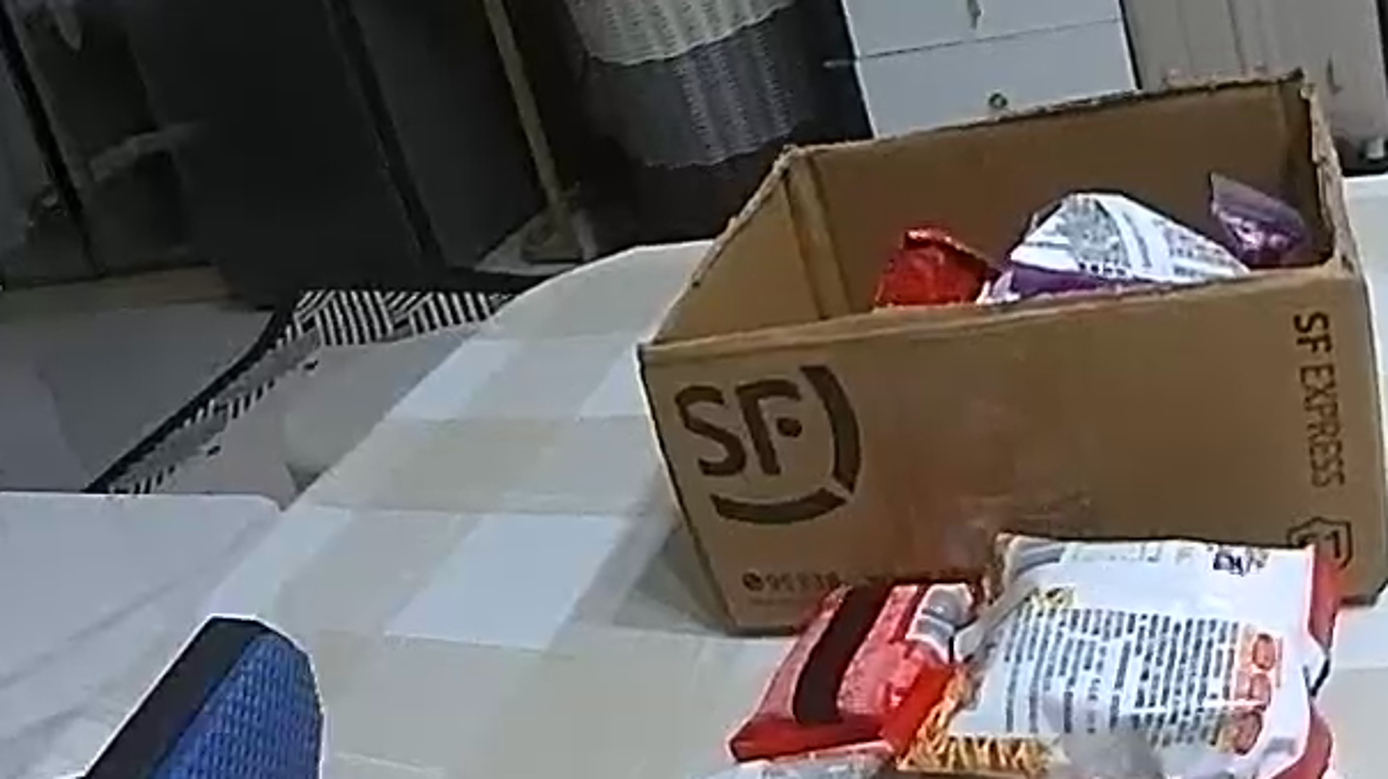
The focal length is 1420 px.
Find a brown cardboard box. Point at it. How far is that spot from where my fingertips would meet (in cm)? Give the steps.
Where the fingertips would meet: at (910, 637), depth ≈ 12.9 cm
Brown cardboard box: at (835, 444), depth ≈ 37.1 cm
Forward = object depth − fingertip depth = 37.1 − 12.9 = 24.2 cm
Right of the fingertips ≈ -1.8 cm
Down from the fingertips ≈ 1.5 cm
Total distance = √(forward² + right² + down²) = √(24.2² + (-1.8)² + 1.5²) = 24.3 cm
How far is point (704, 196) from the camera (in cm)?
198.5
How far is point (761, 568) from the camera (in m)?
0.398
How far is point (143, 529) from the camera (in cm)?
76.6
